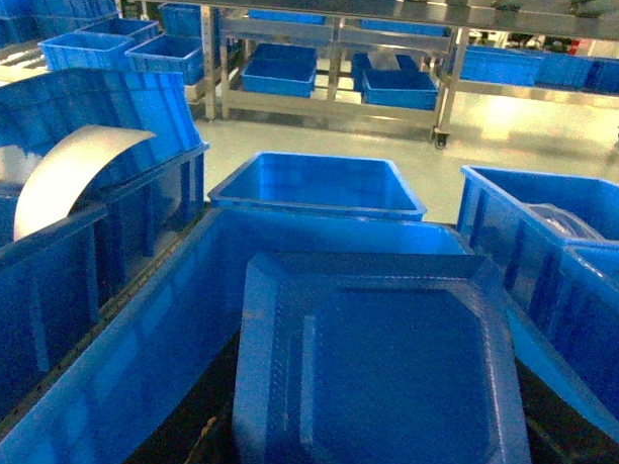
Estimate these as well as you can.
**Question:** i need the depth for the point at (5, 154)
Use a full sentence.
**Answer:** From the lens, the point at (5, 154) is about 56.0 cm away.

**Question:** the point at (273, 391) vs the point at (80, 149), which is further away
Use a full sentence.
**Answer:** Ranking the point at (273, 391) and the point at (80, 149) by depth, the farther comes out as the point at (80, 149).

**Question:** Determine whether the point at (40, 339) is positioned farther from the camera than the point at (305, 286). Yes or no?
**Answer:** yes

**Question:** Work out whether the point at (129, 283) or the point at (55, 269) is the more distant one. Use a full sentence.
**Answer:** Of the point at (129, 283) and the point at (55, 269), the one farther from the camera is the point at (129, 283).

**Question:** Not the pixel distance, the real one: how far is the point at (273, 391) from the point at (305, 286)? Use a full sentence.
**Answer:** From the point at (273, 391) to the point at (305, 286) it is 2.7 cm.

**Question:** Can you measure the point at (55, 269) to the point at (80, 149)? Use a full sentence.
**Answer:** The distance of the point at (55, 269) from the point at (80, 149) is about 15.1 cm.

